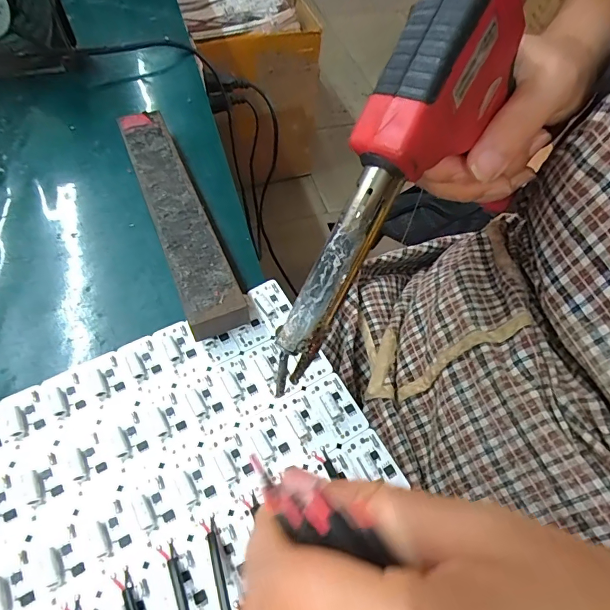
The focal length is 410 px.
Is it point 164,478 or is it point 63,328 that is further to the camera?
point 63,328

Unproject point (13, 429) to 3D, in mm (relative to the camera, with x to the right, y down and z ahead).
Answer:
(-141, 60, 198)

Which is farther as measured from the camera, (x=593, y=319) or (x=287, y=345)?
(x=593, y=319)

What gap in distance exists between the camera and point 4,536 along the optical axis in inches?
6.96

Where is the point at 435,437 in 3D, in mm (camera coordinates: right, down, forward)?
(81, 83, 255)

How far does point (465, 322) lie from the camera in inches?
10.06

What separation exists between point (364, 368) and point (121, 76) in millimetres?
331

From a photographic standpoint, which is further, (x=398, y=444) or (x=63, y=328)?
(x=398, y=444)

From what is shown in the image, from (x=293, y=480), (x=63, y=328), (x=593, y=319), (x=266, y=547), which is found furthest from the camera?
(x=63, y=328)

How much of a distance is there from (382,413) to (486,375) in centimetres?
7.2

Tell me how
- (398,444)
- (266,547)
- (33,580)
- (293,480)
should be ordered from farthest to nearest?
1. (398,444)
2. (33,580)
3. (293,480)
4. (266,547)

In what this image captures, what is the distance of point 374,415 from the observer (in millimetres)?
279

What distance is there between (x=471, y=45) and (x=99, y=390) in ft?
0.75

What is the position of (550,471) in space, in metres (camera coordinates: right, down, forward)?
(0.121, 0.082, 0.202)

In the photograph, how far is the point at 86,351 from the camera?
225 millimetres

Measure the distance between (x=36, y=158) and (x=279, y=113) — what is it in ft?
2.96

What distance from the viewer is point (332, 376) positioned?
22.5cm

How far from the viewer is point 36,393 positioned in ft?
0.69

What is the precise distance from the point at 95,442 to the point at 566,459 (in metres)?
0.23

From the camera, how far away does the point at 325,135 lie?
1.50 metres

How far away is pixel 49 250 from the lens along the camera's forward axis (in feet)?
0.85

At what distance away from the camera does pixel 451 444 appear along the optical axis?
24.4cm

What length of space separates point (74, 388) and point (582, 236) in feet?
0.86
